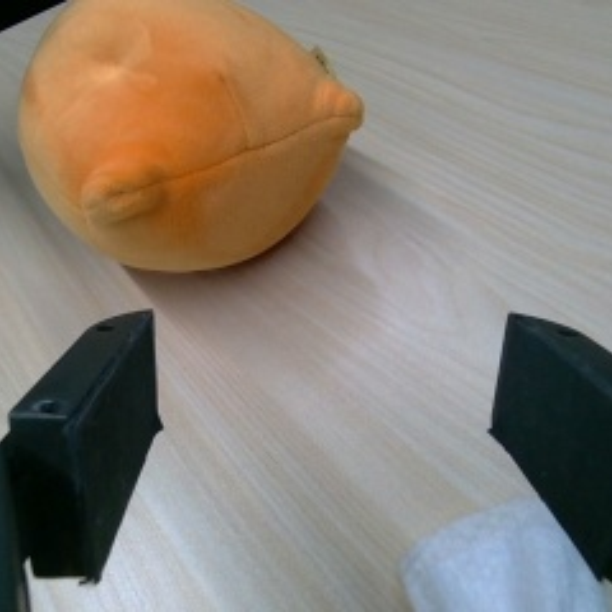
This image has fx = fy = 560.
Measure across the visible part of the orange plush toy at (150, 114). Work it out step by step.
Physical size ~ 12.1 cm
Opposite edges: (40, 46), (308, 213)
Size in the image = sqrt((308 - 40)**2 + (213 - 46)**2) = 316 px
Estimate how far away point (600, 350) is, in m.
0.083
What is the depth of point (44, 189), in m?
0.212
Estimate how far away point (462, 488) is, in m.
0.172
